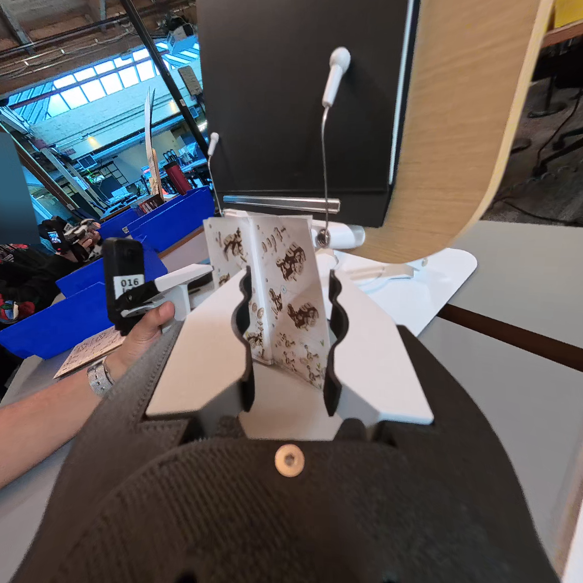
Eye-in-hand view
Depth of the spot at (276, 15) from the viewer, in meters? approximately 0.166 meters
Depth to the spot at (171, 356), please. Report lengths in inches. approximately 3.1 inches
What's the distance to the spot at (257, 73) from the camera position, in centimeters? approximately 19.8 centimeters
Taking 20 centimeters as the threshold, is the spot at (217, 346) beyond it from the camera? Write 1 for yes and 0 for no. 0
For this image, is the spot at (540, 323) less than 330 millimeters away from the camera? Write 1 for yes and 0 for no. 1
